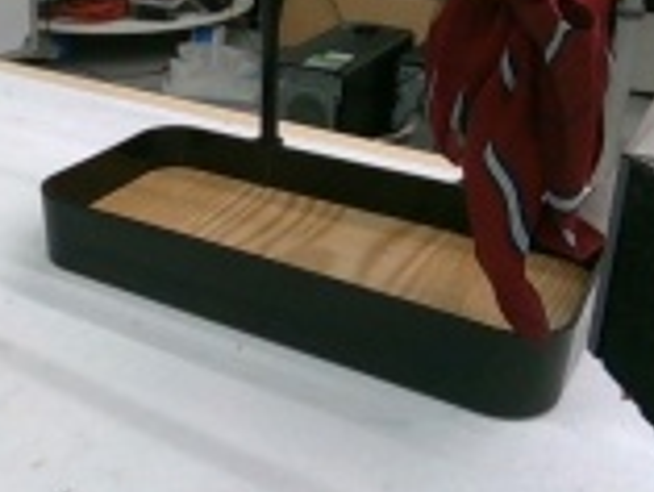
When pixel (x=551, y=193) and pixel (x=447, y=239) are compared by distance to the camera, the closer is pixel (x=551, y=193).
The range offset of pixel (x=522, y=427) beyond pixel (x=589, y=6) is five centimetres.
From pixel (x=589, y=6) to pixel (x=522, y=427) it is twelve centimetres.
As for pixel (x=135, y=398) and pixel (x=331, y=110), the farther away is pixel (x=331, y=110).
Straight-line distance, pixel (x=551, y=193) to pixel (x=135, y=398): thirteen centimetres.
